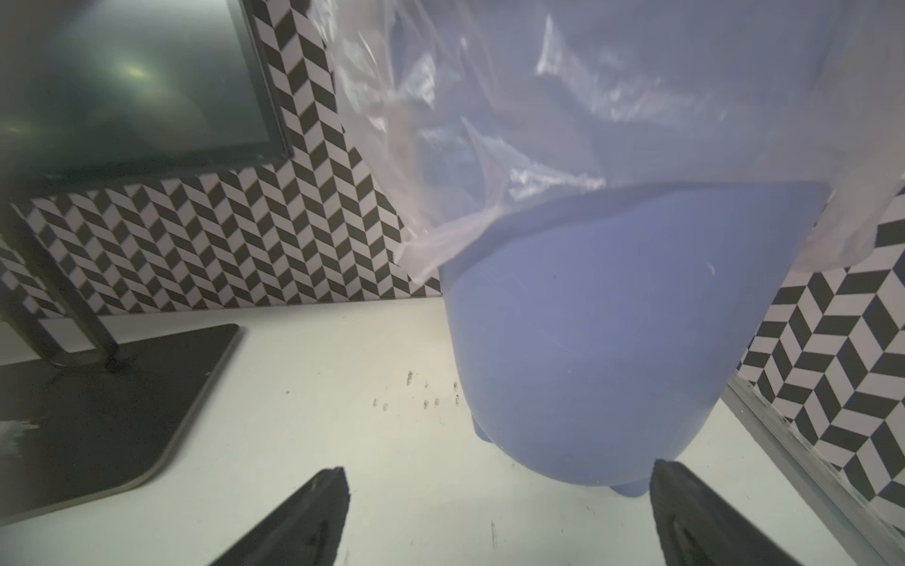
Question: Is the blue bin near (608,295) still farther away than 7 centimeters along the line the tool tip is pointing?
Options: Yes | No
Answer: No

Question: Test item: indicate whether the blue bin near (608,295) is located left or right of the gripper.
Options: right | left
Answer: right

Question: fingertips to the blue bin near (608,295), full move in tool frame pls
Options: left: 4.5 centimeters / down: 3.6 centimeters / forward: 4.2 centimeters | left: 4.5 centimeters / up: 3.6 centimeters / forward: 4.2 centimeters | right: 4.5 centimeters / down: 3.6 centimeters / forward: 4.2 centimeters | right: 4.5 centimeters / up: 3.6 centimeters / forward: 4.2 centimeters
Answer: right: 4.5 centimeters / up: 3.6 centimeters / forward: 4.2 centimeters

